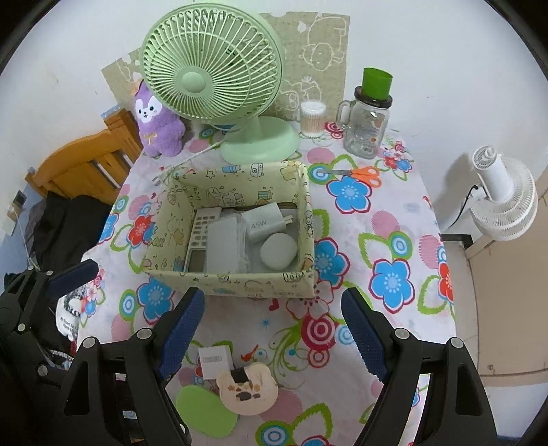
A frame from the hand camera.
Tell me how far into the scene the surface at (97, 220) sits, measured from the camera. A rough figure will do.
27 in.
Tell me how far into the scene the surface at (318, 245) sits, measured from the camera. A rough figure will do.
12 in.
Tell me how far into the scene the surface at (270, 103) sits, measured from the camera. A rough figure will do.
10 in.
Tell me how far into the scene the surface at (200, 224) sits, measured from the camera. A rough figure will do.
12 in.
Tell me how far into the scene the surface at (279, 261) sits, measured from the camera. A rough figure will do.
11 in.
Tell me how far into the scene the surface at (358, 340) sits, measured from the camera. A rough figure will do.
3 in.
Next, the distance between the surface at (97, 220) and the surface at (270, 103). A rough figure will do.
34 in.
